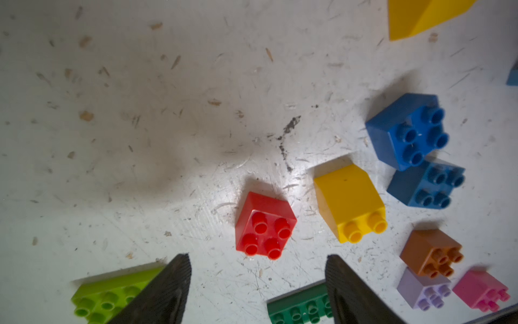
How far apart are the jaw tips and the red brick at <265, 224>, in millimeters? approx. 20 millimeters
